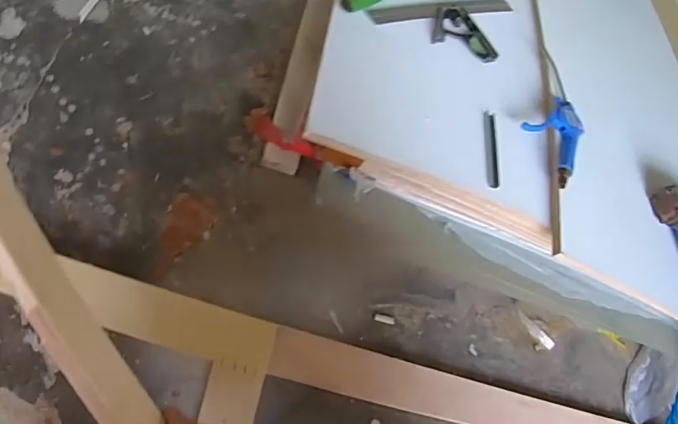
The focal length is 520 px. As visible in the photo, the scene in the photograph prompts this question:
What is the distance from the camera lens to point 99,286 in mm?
560

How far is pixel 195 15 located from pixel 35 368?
22.67 inches

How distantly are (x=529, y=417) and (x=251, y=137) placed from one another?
1.881 feet

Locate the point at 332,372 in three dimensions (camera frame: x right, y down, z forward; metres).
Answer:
(-0.005, 0.195, 0.616)

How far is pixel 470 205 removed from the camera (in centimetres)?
62.3

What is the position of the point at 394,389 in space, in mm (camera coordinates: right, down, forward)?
(74, 225, 640)

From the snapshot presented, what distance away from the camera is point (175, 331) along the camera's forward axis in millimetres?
560

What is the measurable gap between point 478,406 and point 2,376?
61.7 cm

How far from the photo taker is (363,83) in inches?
24.21

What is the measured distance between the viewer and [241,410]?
527 millimetres

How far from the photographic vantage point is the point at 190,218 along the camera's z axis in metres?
0.640

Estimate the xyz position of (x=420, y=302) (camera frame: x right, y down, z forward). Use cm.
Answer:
(11.5, 12.3, 70.9)

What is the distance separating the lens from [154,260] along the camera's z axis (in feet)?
1.979

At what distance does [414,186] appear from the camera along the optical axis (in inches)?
24.33

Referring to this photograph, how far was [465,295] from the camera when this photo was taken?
2.420 feet
